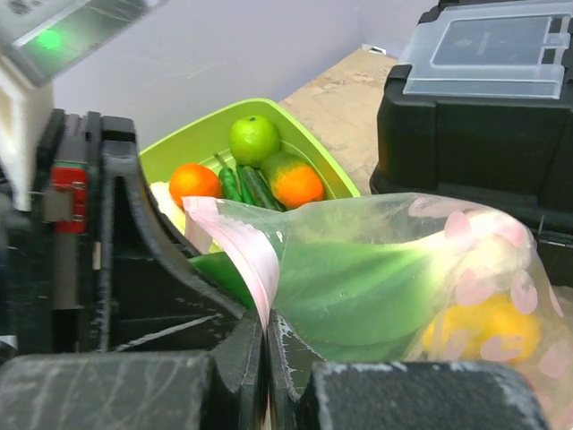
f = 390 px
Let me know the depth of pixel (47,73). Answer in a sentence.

From the lens, pixel (47,73) is about 9 centimetres away.

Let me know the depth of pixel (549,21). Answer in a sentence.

From the lens, pixel (549,21) is about 32 centimetres away.

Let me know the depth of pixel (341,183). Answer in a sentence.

From the lens, pixel (341,183) is about 45 centimetres away.

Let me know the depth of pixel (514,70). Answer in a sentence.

From the lens, pixel (514,70) is about 29 centimetres away.

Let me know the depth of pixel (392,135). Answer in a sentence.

From the lens, pixel (392,135) is about 32 centimetres away.

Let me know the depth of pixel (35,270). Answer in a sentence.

From the lens, pixel (35,270) is about 11 centimetres away.

